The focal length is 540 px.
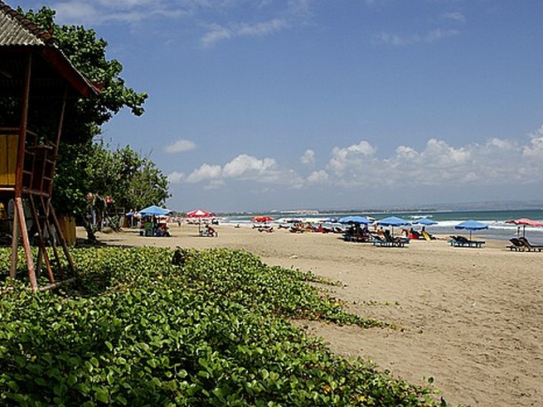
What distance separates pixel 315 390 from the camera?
5036 millimetres

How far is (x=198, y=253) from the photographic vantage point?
60.4 feet

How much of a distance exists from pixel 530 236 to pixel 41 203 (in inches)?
2245

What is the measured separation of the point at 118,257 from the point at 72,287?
603 centimetres

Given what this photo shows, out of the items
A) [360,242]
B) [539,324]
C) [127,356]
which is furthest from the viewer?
[360,242]

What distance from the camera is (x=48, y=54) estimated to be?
8871 millimetres

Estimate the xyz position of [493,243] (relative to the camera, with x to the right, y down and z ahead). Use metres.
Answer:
(17.80, 3.25, 44.89)

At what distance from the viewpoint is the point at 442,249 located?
112ft

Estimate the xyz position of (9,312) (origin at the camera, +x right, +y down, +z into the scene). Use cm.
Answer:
(-310, 130, 618)

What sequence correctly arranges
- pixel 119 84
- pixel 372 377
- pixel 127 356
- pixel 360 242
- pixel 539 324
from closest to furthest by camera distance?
pixel 127 356 → pixel 372 377 → pixel 539 324 → pixel 119 84 → pixel 360 242

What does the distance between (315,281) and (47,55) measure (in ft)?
29.5

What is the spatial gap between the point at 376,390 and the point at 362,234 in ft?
114

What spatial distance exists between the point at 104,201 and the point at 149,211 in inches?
170

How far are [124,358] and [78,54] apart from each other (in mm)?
19532

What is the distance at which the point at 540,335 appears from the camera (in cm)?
1005

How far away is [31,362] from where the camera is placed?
13.6 feet

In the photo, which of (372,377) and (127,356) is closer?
(127,356)

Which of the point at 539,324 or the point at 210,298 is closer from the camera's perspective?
the point at 210,298

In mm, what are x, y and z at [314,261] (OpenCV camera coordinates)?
(1790, 2448, 22846)

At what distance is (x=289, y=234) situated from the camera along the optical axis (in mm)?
51649

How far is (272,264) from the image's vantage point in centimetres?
2039

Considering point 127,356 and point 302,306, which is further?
point 302,306

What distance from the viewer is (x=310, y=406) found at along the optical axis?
4.48 m
